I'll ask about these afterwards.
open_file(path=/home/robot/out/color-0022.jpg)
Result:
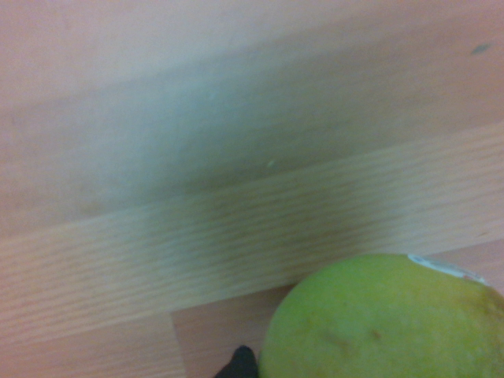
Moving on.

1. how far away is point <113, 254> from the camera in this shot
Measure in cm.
14.0 centimetres
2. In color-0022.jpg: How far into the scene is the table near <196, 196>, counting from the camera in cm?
13.6 centimetres
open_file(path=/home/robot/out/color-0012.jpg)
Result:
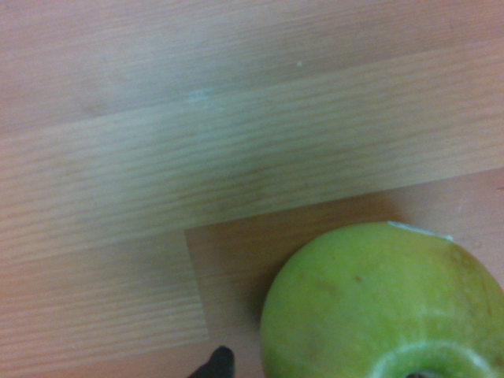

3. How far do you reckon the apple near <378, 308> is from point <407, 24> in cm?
7.6 centimetres
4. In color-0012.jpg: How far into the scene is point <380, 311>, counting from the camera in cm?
9.5 centimetres
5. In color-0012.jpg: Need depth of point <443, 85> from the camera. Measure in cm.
13.0 centimetres
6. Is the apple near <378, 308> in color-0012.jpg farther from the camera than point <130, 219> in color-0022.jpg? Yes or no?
no
